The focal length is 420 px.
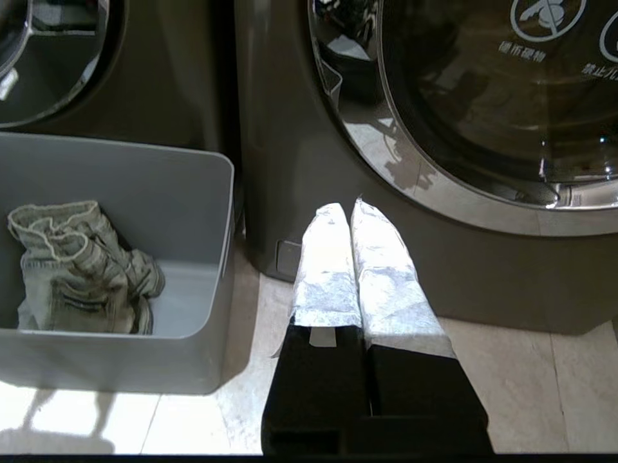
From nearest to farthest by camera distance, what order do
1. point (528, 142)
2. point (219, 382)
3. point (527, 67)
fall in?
point (527, 67) → point (528, 142) → point (219, 382)

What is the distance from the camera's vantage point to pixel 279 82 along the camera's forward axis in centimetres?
41.8

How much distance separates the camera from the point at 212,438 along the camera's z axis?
0.688 meters

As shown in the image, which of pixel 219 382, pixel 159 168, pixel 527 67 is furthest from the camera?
pixel 219 382

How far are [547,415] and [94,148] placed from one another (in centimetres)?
91.1

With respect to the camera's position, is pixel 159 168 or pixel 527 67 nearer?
pixel 527 67

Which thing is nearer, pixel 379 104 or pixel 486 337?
pixel 379 104

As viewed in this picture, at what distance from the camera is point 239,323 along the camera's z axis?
2.575 ft

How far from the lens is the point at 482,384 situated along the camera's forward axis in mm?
787

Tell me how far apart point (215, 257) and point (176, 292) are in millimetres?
113

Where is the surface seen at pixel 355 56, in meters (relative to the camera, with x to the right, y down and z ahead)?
(0.042, -0.155, 0.367)

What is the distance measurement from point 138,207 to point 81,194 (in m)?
0.089

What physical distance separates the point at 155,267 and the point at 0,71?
370mm

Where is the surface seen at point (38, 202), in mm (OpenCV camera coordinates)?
(-430, -47, 664)

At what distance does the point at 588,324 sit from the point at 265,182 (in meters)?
0.691

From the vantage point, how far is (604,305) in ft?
2.371

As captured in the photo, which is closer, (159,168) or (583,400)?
(159,168)

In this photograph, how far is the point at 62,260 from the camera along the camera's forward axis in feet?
2.006

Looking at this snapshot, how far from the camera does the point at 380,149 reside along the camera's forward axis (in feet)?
1.470

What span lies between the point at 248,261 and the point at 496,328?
1.768 ft

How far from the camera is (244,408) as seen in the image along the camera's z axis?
0.721m

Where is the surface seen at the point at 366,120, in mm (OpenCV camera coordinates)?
(59, -113, 421)

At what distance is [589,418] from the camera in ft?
2.540
